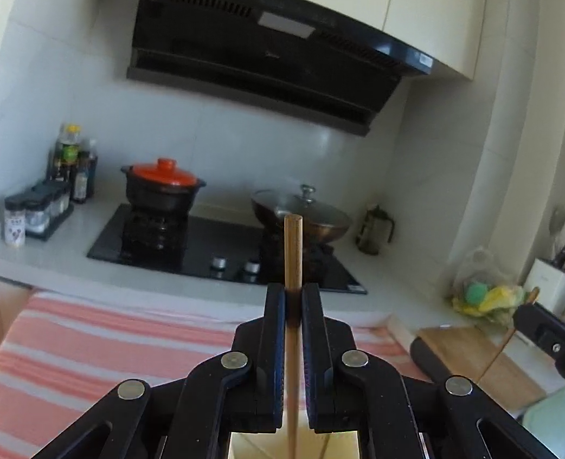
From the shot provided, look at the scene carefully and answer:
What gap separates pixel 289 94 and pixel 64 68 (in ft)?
2.472

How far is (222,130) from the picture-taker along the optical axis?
1142 millimetres

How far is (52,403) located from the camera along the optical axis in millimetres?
358

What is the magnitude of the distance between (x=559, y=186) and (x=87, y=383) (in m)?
1.303

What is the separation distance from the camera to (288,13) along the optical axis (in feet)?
2.377

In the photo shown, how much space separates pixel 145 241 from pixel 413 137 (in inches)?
40.29

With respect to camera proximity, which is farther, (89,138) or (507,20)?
(89,138)

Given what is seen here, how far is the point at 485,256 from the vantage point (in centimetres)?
94.1

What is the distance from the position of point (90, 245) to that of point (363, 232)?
997 mm

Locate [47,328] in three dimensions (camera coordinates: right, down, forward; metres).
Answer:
(-0.440, 0.193, 0.497)

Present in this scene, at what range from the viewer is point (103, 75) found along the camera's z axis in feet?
3.132

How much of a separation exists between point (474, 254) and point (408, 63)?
0.630 meters

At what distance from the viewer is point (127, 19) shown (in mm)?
908

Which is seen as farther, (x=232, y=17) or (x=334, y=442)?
(x=232, y=17)

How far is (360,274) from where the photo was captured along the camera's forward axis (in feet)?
3.510

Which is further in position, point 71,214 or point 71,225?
point 71,214

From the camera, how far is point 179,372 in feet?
1.747

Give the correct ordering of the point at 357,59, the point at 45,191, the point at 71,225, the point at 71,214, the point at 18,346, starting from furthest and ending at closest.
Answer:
the point at 357,59 > the point at 71,214 > the point at 71,225 > the point at 45,191 > the point at 18,346

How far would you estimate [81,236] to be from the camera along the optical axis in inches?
30.42

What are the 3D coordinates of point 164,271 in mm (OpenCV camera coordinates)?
(-276, 100, 747)

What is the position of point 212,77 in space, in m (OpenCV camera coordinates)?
(-0.228, -0.486, 0.981)

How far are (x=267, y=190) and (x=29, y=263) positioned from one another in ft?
2.573

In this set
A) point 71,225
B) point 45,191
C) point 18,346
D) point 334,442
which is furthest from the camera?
point 71,225
